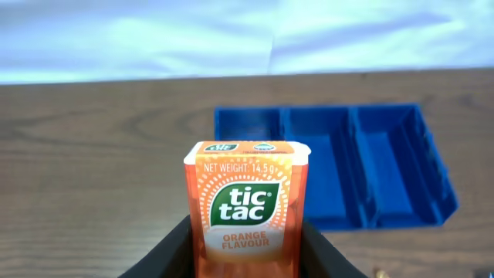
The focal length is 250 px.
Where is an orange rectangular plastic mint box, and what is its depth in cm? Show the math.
Pixel: (245, 174)
Edge pixels: (190, 209), (302, 209)
Size in pixels = 302 - 190 = 112 px
Real size ~ 3.5 cm
Distance from the camera = focal length * real size / size in pixels = 250 * 3.5 / 112 = 7.8 cm
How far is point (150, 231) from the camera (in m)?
0.354
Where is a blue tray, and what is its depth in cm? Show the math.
Pixel: (363, 184)
Edge pixels: (335, 106), (337, 229)
Size in pixels = sqrt((337 - 335)**2 + (229 - 106)**2) = 123 px
Real size ~ 17.1 cm
Distance from the camera = focal length * real size / size in pixels = 250 * 17.1 / 123 = 34.8 cm
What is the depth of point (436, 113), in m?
0.457
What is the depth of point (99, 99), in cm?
45.0
